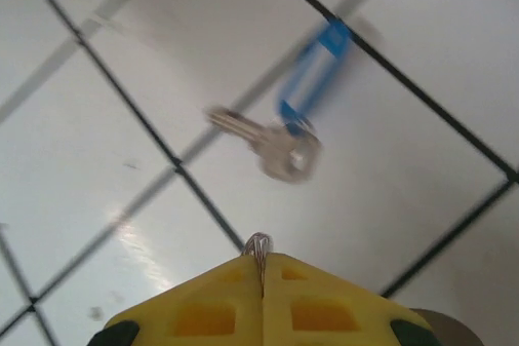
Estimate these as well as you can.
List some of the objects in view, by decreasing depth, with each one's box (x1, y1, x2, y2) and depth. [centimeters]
1. silver key: [207, 107, 321, 183]; 17.9 cm
2. blue key tag: [278, 20, 352, 134]; 17.6 cm

